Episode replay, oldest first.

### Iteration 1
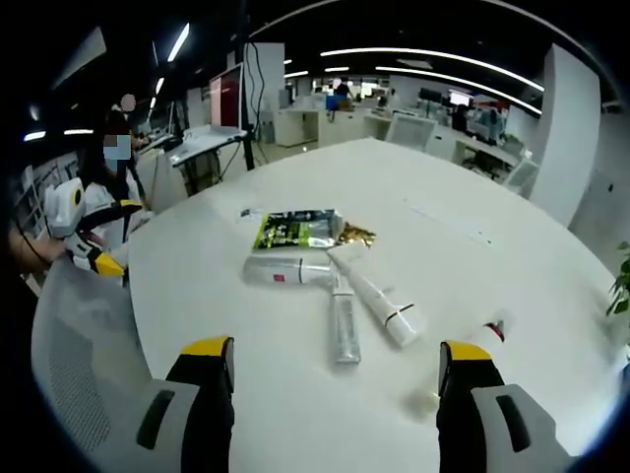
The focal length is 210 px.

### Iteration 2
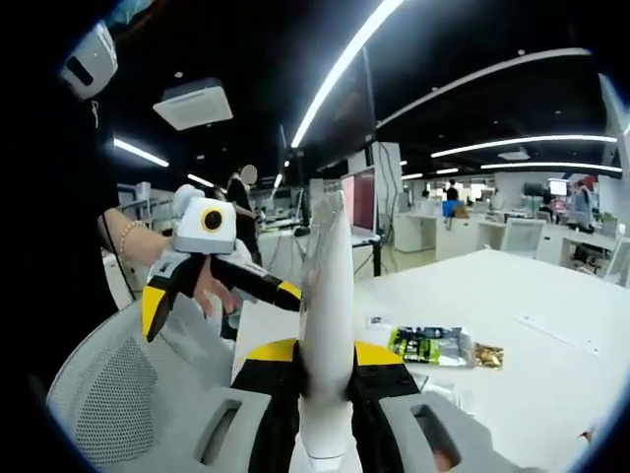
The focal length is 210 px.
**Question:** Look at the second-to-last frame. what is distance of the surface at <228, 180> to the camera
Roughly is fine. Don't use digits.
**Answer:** five hundred ninety-one millimetres

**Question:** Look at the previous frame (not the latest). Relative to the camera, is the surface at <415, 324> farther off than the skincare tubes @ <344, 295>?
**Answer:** no

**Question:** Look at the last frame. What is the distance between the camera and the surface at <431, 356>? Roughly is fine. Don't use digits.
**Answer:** two hundred seventy-eight millimetres

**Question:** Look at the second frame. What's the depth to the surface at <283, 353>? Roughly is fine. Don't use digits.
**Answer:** eighty-five millimetres

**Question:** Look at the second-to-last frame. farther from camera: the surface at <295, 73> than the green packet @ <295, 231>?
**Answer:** yes

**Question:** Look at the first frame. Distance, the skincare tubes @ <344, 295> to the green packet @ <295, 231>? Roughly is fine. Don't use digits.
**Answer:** one hundred seventy-four millimetres

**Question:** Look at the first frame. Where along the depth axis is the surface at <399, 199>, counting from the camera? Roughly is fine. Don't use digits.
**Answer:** four hundred eighty-five millimetres

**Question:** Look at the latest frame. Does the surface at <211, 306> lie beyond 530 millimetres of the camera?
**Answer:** no

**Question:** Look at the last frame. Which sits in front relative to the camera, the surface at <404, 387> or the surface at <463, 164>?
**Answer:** the surface at <404, 387>

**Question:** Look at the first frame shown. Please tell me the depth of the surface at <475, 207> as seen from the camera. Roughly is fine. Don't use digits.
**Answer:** four hundred eighty-four millimetres

